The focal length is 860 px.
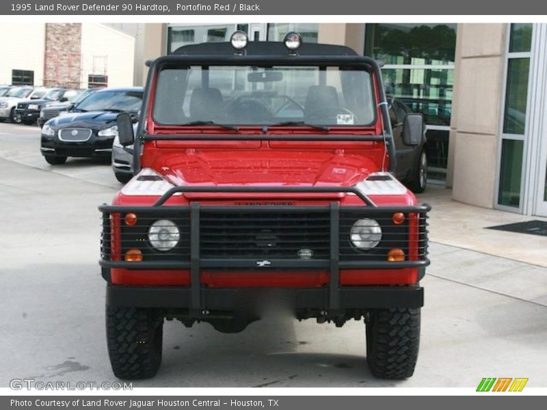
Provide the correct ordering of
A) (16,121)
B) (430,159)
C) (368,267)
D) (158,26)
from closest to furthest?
(368,267) < (430,159) < (158,26) < (16,121)

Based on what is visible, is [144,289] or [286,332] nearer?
[144,289]

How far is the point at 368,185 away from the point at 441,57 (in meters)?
10.8

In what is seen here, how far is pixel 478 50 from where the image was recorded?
39.9 feet

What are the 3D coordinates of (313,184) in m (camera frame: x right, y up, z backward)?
(0.23, 0.12, -4.94)

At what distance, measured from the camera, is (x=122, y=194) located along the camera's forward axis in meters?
4.82

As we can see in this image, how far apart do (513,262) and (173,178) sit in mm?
4588

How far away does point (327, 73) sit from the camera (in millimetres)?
6008

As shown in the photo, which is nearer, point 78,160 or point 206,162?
point 206,162

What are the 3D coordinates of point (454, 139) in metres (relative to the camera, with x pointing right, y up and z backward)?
(3.03, 1.10, -14.40)

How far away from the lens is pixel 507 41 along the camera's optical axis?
11.7m

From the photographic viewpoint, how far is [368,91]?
594cm

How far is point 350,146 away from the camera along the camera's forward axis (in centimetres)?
575

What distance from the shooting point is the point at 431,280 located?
8.00 meters

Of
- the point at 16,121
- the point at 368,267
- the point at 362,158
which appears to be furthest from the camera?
the point at 16,121

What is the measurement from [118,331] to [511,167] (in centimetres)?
814

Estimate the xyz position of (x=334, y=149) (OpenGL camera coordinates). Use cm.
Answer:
(41, 37, -574)

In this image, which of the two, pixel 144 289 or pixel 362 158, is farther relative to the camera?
pixel 362 158

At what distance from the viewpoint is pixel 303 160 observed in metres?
5.52

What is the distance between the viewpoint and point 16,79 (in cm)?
5031

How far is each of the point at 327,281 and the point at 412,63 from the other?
11815mm

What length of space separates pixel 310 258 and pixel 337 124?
145 cm

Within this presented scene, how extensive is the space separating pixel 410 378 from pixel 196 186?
1772 mm
